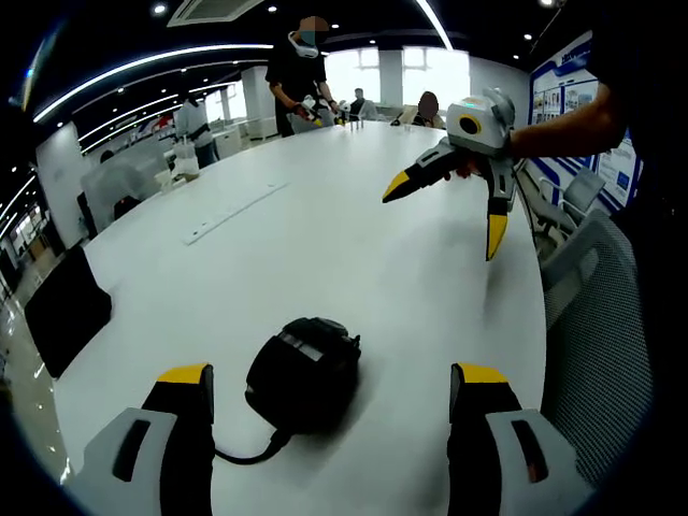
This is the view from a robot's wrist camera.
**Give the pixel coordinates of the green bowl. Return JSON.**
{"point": null}

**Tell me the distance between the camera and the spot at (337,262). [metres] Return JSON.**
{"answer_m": 0.325}

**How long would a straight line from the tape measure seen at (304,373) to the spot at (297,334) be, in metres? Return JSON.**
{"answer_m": 0.025}

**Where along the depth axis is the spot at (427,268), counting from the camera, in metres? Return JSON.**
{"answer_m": 0.306}

